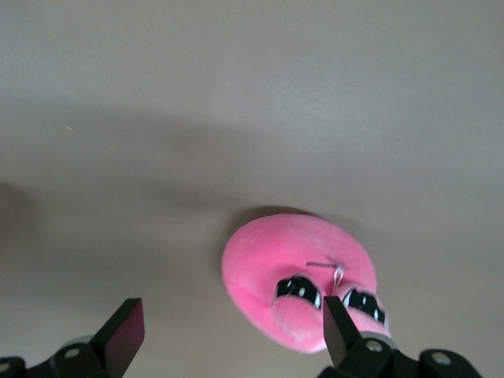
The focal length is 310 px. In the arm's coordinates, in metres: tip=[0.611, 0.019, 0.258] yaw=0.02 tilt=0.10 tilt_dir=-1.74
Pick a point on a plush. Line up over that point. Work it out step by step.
Plush: at (286, 260)
Going straight down, the gripper lands at: (247, 193)
Gap right in the image ≈ 0.042 m
Gap up in the image ≈ -0.041 m
Image right, in the arm's axes = (cos(yaw), sin(yaw)) = (cos(0.02), sin(0.02)) = (1.000, 0.020)
Image up, in the arm's axes = (-sin(yaw), cos(yaw)) = (-0.020, 1.000)
Move = gap right · image right + gap up · image up = 0.042 · (1.000, 0.020) + (-0.041) · (-0.020, 1.000) = (0.043, -0.040) m
Target = tip + move = (0.611, 0.019) + (0.043, -0.040) = (0.654, -0.021) m
Distance to move = √(0.043² + (-0.040)²) = 0.059 m
Already lined up (within 0.02 m)? 0.059 ≥ 0.02, so no
